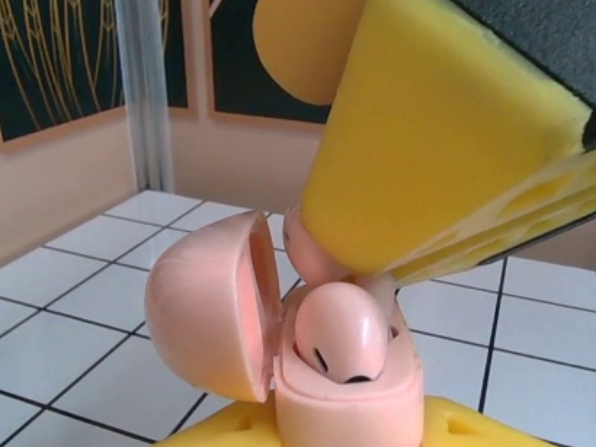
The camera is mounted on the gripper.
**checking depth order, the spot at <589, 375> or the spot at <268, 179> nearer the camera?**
spot at <589, 375>

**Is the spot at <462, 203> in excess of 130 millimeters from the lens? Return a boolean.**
false

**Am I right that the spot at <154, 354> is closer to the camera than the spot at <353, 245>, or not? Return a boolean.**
false

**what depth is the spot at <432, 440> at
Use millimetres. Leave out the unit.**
75

